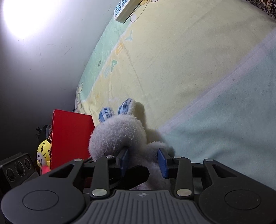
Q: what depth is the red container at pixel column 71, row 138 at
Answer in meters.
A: 0.342 meters
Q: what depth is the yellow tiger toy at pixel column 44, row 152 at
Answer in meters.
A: 0.395 meters
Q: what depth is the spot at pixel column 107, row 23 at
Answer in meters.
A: 0.549 meters
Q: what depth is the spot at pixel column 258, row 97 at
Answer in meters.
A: 0.090 meters
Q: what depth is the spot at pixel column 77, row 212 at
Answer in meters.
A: 0.041 meters
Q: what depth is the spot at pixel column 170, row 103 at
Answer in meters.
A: 0.181 meters
